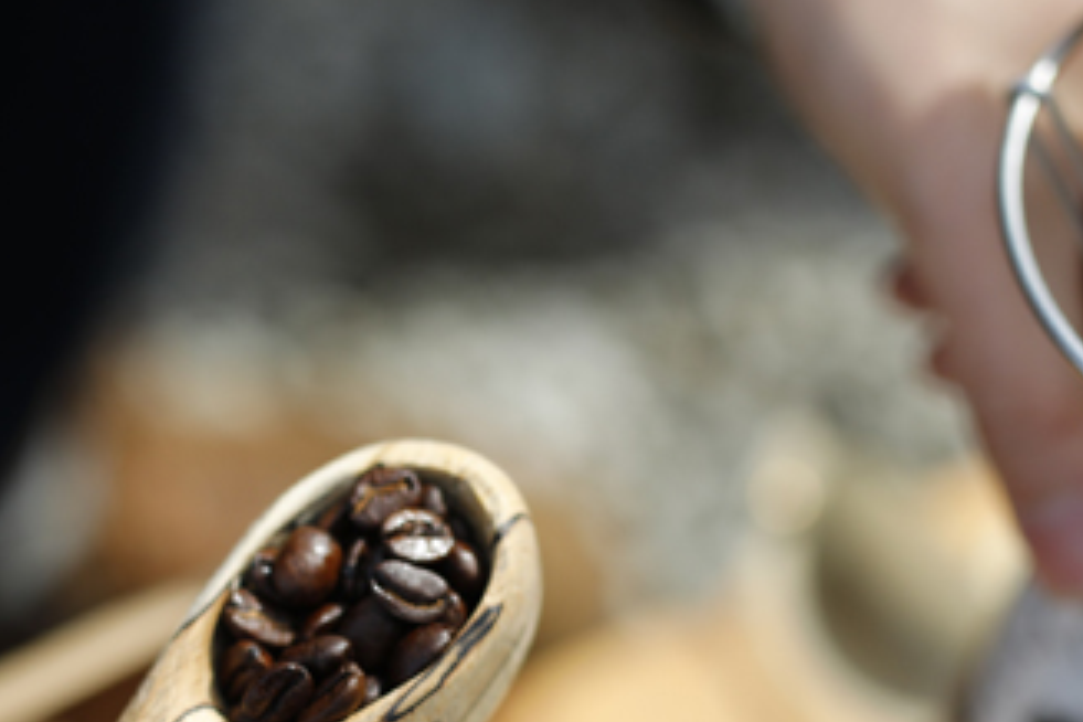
the pile of coffee beans observed depth: 26.6 centimetres
